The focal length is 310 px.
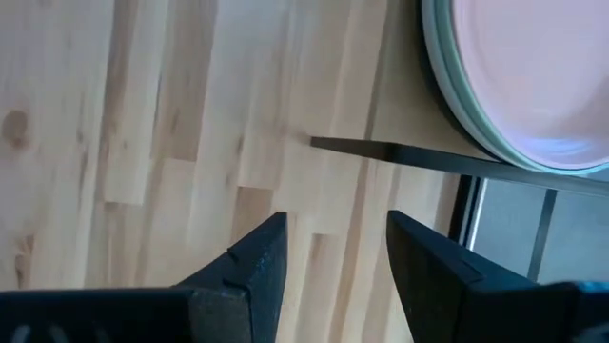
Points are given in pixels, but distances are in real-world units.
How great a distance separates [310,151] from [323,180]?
0.120 ft

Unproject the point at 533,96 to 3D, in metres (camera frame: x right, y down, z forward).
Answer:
(0.133, -0.045, 0.184)

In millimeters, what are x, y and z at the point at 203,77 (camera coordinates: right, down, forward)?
(-107, -94, 305)

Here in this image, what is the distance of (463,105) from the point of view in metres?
0.16

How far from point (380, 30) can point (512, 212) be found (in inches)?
62.16

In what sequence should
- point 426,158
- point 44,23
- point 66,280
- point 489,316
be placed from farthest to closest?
1. point 66,280
2. point 44,23
3. point 426,158
4. point 489,316

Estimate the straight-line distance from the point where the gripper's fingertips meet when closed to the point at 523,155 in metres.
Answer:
0.12

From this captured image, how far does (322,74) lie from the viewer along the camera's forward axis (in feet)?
1.10

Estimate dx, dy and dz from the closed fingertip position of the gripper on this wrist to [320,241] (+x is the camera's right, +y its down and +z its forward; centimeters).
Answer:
(0.0, 6.2, 25.0)

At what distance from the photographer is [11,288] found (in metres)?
0.28

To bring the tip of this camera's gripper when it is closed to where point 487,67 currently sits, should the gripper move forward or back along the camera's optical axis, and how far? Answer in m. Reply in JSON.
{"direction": "forward", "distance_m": 0.050}

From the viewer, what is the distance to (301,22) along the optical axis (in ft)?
1.06

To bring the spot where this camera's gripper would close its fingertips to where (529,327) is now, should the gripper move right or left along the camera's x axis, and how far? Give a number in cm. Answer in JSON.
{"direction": "right", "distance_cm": 2.3}

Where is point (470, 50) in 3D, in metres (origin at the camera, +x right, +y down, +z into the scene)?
(0.077, -0.058, 0.148)

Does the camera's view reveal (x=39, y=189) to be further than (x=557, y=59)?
Yes

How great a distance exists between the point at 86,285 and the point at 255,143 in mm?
217

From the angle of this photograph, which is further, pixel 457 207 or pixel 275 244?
pixel 457 207

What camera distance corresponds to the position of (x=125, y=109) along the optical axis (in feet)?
0.95

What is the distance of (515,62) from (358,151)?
10.5 cm

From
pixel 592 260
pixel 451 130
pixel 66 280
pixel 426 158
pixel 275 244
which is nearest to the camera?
pixel 275 244

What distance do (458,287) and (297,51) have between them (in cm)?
30.6

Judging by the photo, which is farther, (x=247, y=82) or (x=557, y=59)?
(x=247, y=82)

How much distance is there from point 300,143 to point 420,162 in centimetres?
18.2

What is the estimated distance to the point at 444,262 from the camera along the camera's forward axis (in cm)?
6.9

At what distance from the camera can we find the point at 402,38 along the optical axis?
193mm

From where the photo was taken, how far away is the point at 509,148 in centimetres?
16.6

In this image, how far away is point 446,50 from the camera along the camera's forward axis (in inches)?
5.99
